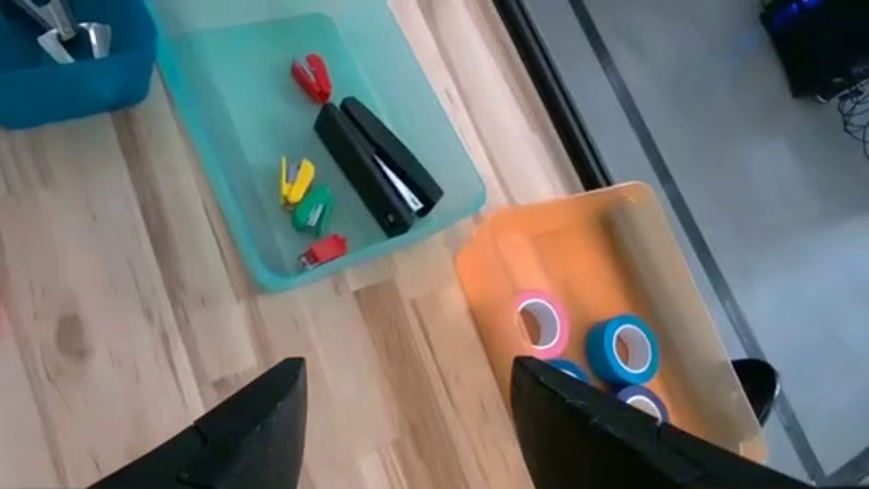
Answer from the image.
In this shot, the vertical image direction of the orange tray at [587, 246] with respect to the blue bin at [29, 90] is down.
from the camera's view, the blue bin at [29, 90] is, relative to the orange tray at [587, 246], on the left.
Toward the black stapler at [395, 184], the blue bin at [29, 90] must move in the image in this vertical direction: down.
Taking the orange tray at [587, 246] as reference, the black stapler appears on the left side in the photo.
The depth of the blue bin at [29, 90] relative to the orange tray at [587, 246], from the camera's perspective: closer.
